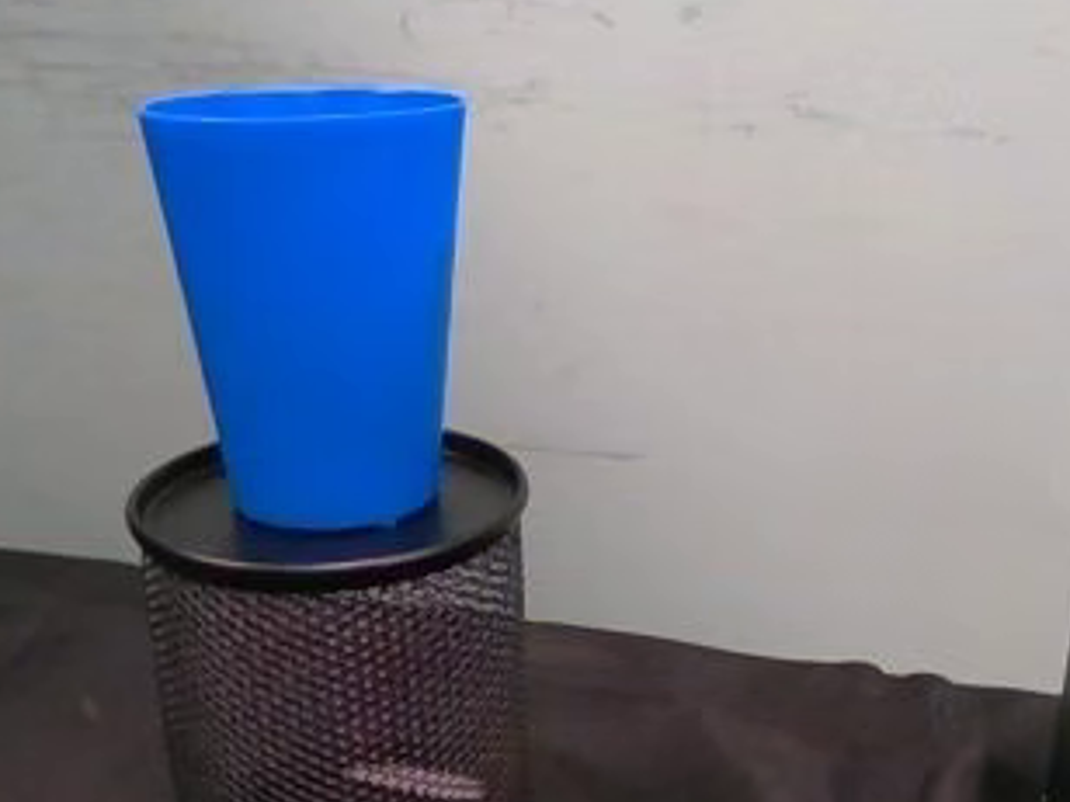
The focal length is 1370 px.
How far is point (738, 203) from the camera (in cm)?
67.6
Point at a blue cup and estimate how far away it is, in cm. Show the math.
Location: (307, 199)
Edge pixels: (189, 308), (446, 308)
Apparent size = 446 - 189 = 257 px
Physical size ≈ 4.9 cm
Depth = focal length · physical size / apparent size = 1370 · 4.9 / 257 = 26.1 cm
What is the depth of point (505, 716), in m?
0.292
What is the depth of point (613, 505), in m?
0.762
